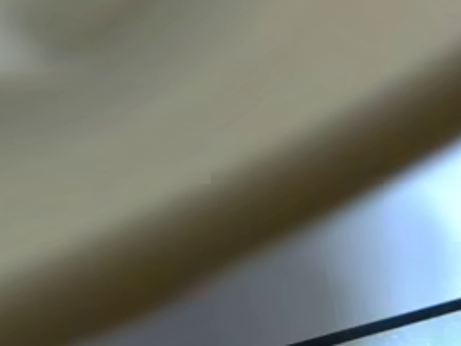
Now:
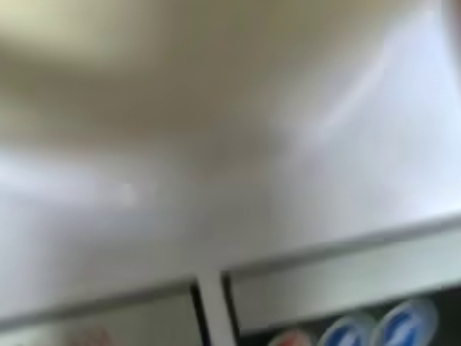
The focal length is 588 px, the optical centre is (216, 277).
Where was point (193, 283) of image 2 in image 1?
out of view
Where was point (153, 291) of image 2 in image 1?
out of view
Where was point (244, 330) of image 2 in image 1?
out of view
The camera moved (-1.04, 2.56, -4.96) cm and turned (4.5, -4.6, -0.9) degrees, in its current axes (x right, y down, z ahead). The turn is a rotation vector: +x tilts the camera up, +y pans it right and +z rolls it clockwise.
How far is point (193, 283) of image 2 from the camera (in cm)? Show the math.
Same point in image 1: out of view, so can't triangulate
Estimated depth ≈ 14.1 cm
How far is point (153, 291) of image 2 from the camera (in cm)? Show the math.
Same point in image 1: out of view, so can't triangulate
Estimated depth ≈ 14.1 cm
